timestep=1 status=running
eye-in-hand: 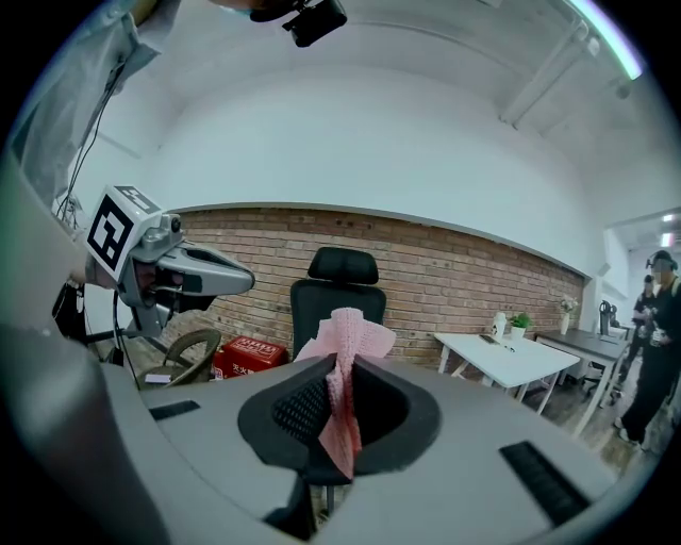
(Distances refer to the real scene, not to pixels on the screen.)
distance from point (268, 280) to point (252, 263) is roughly 18.7 centimetres
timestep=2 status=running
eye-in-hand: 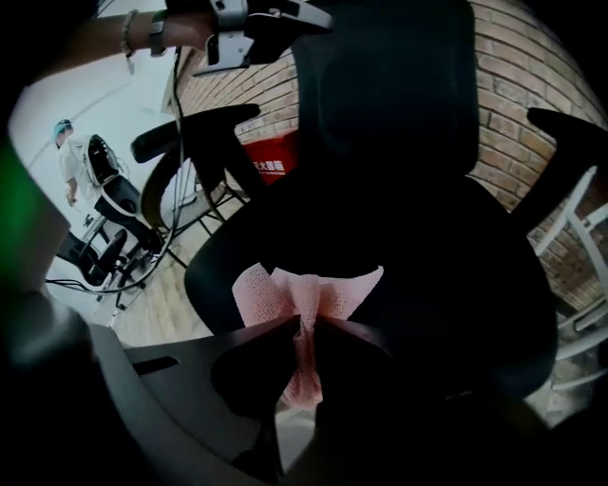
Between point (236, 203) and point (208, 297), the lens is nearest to point (208, 297).
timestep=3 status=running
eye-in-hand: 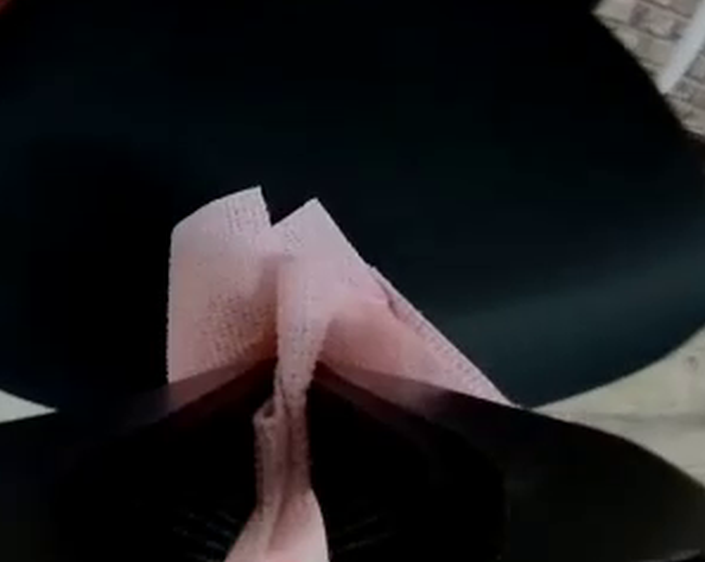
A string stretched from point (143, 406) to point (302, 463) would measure 5.8 centimetres.
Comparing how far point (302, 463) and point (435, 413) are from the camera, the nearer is point (435, 413).
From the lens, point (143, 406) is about 7.1 centimetres away.
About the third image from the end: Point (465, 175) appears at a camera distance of 88.9 centimetres.
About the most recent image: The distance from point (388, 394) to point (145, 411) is 5.4 centimetres.
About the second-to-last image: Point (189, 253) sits 99.3 centimetres from the camera.
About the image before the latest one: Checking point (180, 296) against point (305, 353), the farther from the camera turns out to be point (180, 296).
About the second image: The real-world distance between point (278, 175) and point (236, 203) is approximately 101.0 centimetres.
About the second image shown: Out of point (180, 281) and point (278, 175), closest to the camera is point (278, 175).
